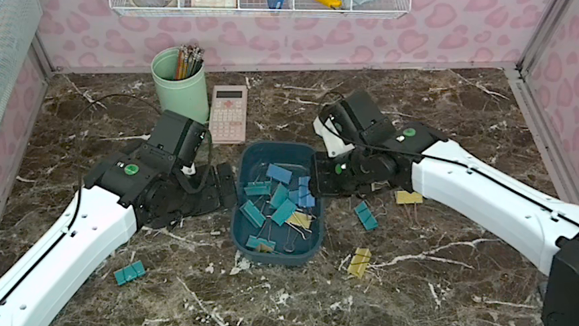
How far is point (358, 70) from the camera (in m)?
1.239
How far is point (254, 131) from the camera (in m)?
1.114
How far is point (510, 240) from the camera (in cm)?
52.2
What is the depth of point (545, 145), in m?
1.112
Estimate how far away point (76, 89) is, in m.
1.204
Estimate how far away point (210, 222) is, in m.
0.975
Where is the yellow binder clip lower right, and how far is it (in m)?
(362, 255), 0.914 m
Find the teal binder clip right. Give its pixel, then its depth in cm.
(369, 220), 95.9 cm
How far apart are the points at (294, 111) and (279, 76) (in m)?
0.118
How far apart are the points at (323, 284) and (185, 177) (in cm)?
37.6
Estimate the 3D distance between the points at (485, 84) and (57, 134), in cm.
100.1
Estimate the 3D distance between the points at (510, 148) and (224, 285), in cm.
67.3
